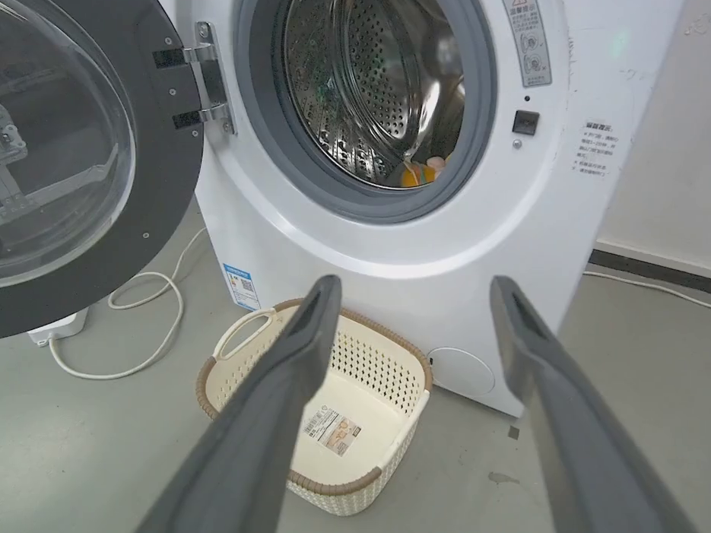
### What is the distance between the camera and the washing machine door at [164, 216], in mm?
The washing machine door at [164, 216] sits about 540 mm away.

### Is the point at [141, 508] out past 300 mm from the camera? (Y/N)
Y

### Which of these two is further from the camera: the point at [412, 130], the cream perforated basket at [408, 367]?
The point at [412, 130] is deeper.

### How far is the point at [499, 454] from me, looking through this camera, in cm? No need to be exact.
About 56 cm from the camera.

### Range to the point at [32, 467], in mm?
The depth is 616 mm.

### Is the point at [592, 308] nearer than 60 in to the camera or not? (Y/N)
Y

